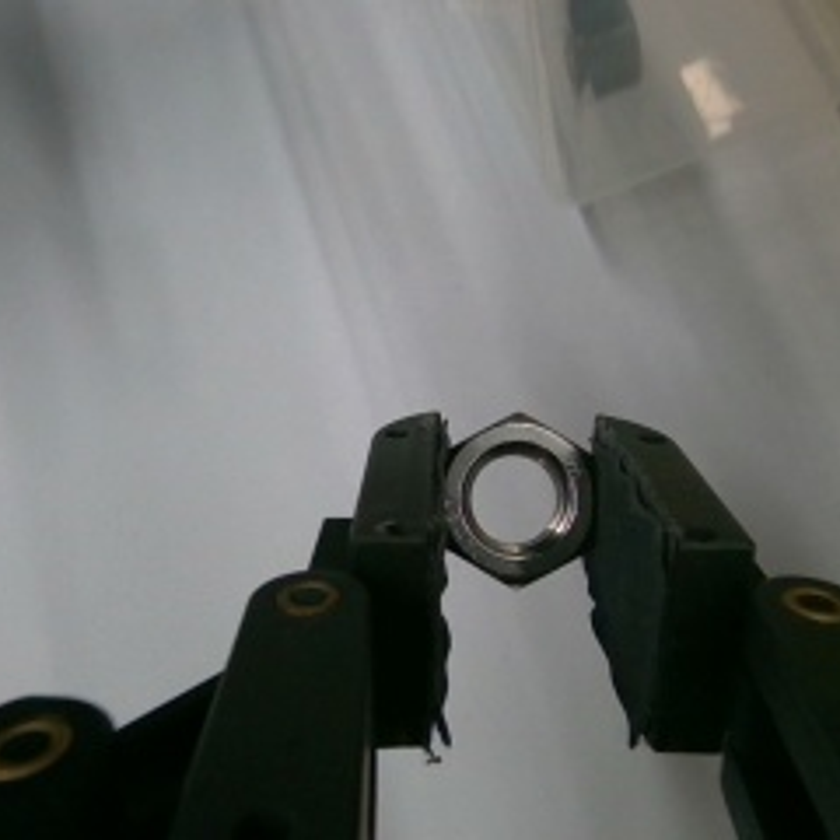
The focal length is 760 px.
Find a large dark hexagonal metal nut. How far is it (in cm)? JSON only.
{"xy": [516, 439], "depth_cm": 9.2}
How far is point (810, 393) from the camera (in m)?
0.174
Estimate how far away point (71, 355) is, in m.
0.204
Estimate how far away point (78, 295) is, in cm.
20.7
